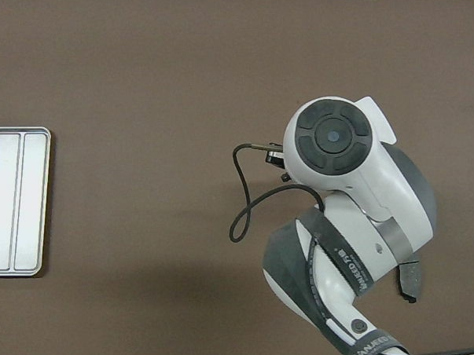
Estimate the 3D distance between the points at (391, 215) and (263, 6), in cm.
57.0
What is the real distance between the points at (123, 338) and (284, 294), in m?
0.44
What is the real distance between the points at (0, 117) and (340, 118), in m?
0.68
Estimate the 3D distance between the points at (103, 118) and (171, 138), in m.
0.12
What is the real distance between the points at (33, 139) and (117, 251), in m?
0.23
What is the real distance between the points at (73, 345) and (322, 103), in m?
0.60
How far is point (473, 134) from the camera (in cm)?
89.6
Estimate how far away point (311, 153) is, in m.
0.48
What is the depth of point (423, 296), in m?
0.86
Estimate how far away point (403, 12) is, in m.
0.93
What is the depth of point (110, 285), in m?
0.86
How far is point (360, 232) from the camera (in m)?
0.50
